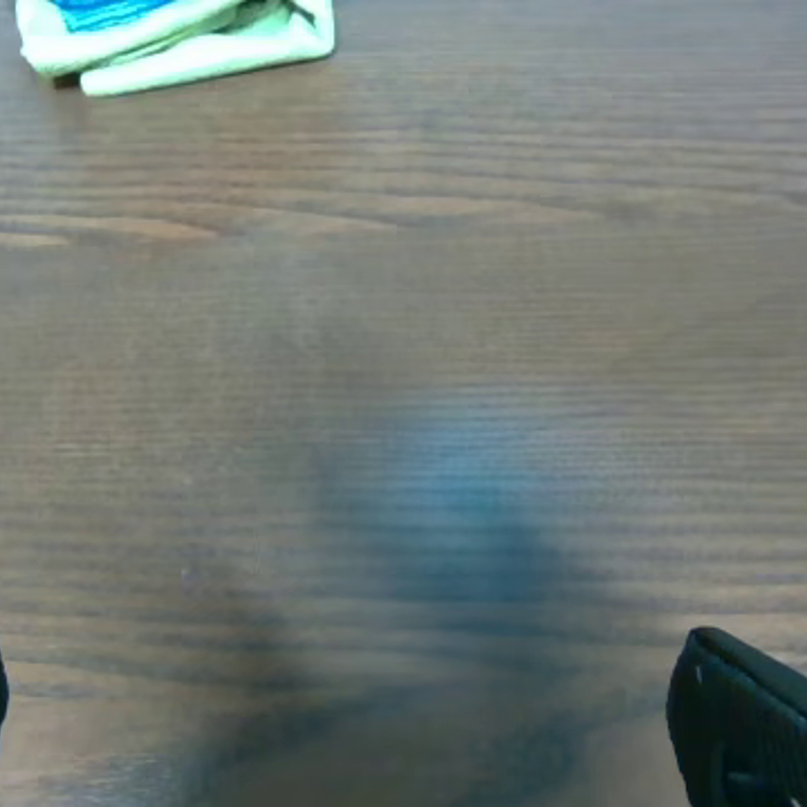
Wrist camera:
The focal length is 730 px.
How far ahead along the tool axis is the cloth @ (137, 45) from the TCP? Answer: 325 millimeters
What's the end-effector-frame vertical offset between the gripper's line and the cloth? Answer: 74 millimeters up
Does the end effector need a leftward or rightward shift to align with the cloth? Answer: left
